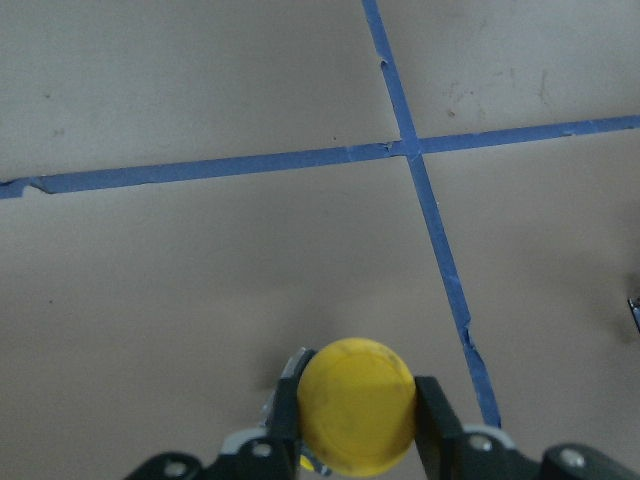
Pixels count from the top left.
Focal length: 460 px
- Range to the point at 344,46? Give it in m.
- Somewhere near 0.287 m.
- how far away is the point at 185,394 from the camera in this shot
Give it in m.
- I'd say 0.210 m.
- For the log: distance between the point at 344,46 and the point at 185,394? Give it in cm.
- Just about 21.9 cm.
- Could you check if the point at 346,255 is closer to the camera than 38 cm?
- Yes.
